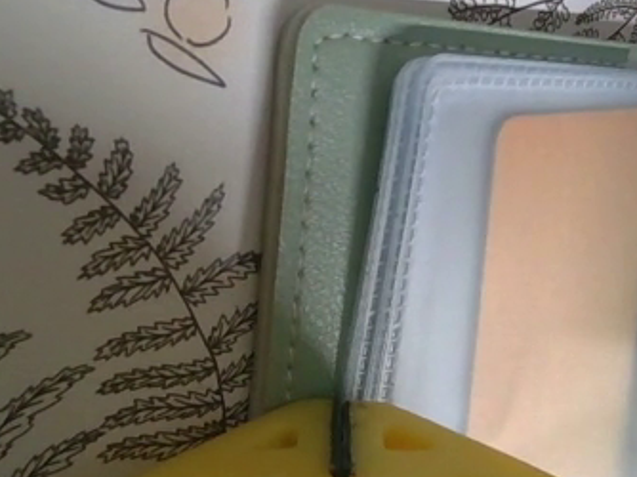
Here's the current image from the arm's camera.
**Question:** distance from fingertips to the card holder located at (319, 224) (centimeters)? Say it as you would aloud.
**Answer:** three centimetres

